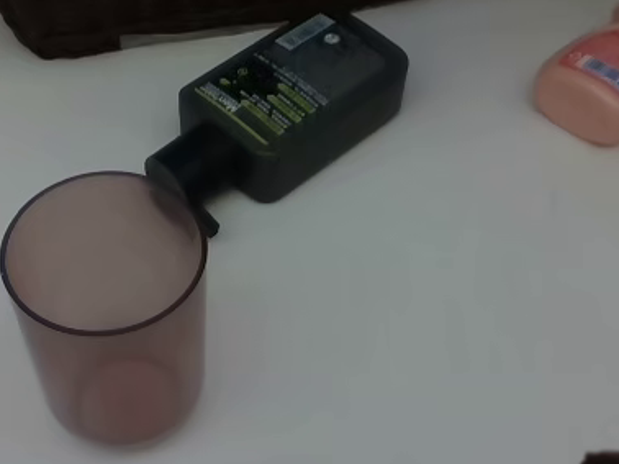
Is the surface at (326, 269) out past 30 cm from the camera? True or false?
True
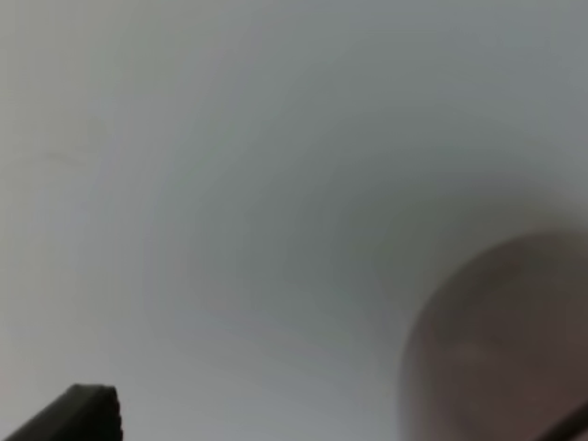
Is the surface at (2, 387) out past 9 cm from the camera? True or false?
True
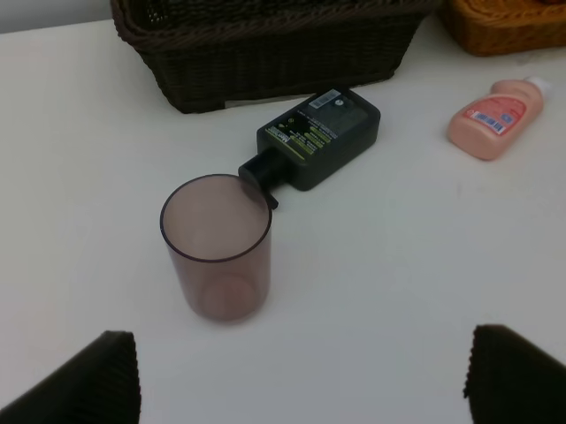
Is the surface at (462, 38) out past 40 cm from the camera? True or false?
True
